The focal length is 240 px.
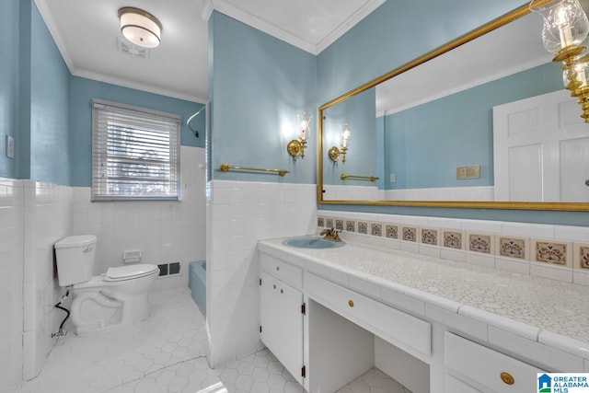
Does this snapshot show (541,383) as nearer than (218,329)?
Yes

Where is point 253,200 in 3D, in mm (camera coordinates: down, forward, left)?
(27, 1771, 305)

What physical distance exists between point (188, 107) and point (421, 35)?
8.96ft

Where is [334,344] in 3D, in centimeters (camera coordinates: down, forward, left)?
(86, 138, -23)

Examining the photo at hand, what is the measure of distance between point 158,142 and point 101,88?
0.75 meters

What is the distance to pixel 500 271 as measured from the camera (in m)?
1.03

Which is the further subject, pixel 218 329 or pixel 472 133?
pixel 218 329

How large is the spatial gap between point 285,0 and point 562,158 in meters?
1.78

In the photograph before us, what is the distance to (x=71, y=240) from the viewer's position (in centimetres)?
200

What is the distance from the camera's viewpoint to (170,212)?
295 centimetres

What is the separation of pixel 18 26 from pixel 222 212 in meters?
1.71

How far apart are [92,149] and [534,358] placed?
11.4 feet

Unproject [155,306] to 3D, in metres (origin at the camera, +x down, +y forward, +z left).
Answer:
(1.15, 2.48, 1.45)

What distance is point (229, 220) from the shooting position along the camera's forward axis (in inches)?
65.8

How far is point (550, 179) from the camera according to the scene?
3.05 feet

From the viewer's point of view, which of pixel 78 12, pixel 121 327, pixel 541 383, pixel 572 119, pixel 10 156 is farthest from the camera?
pixel 121 327

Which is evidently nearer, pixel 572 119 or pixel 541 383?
pixel 541 383

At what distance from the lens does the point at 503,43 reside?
1060mm

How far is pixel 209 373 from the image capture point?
61.7 inches

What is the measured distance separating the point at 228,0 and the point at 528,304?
223 cm

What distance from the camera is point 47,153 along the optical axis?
1811 millimetres

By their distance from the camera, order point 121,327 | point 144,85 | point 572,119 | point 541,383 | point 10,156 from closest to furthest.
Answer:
point 541,383, point 572,119, point 10,156, point 121,327, point 144,85

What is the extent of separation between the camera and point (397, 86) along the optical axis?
150 centimetres
